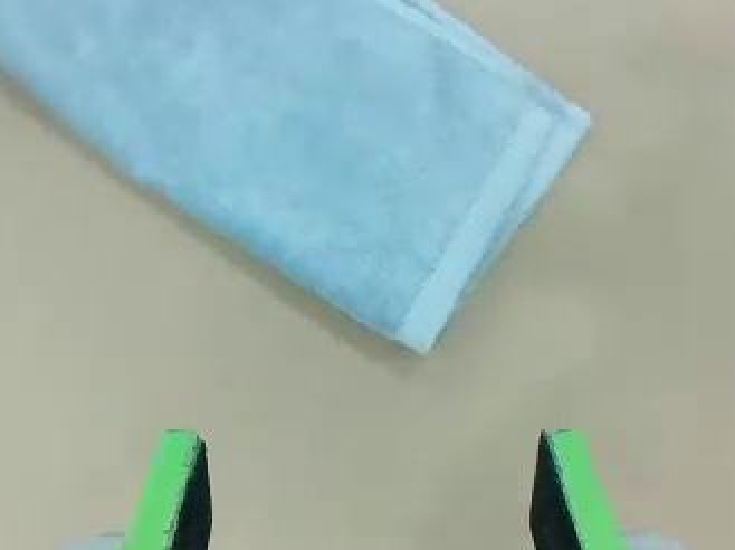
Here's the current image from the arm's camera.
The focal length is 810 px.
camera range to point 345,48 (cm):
43.3
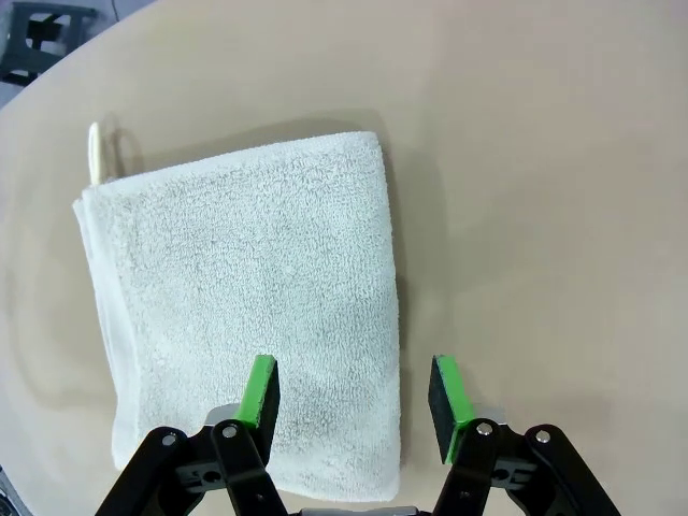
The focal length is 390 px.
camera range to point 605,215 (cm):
14.1
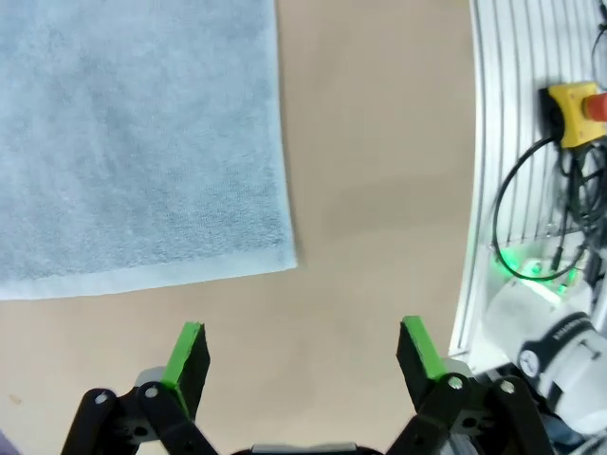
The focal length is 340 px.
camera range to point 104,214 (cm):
21.3
